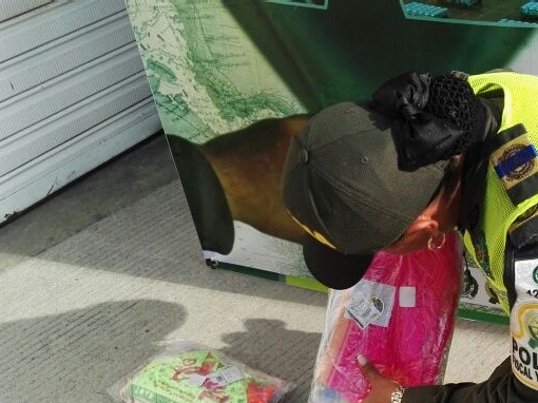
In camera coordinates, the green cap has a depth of 1.61 meters.
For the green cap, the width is 0.20 meters.
